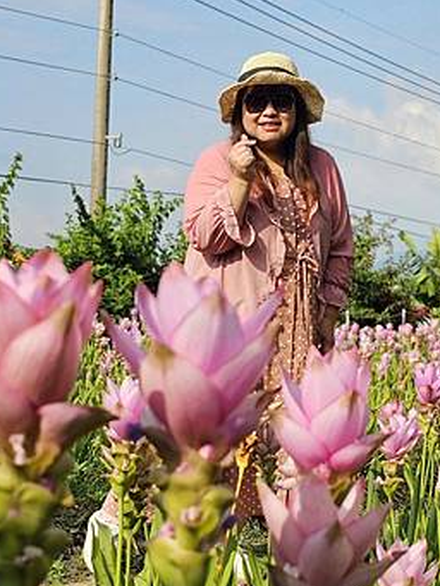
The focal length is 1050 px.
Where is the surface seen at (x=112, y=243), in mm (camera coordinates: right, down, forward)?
(-1490, -694, 14775)

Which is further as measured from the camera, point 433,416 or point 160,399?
point 433,416

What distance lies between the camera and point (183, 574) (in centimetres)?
75

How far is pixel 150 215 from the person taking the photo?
15.2 metres

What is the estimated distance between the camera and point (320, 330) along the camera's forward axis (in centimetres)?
414

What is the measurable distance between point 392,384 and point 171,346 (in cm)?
617

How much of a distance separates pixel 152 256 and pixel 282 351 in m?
11.4

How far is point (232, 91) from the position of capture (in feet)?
12.5

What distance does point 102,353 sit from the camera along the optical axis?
6.22m

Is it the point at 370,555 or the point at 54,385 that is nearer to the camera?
the point at 54,385

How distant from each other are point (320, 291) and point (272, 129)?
0.67 metres

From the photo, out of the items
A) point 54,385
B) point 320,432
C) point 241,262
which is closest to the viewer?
point 54,385

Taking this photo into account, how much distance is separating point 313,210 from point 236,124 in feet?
1.50

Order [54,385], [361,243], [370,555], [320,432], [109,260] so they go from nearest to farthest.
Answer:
[54,385] → [320,432] → [370,555] → [109,260] → [361,243]

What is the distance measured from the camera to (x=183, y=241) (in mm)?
16644

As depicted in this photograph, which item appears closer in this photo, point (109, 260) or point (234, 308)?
point (234, 308)

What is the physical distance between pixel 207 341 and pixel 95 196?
67.6 feet

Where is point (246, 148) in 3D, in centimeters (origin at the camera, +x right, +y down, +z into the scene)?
(8, -45, 331)

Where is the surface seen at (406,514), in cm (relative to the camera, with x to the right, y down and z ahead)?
(64, 76, 358)

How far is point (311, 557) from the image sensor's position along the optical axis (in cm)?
84

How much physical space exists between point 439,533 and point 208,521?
89.3 inches

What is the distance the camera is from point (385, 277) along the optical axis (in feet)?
64.6

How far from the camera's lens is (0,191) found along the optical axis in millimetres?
14062
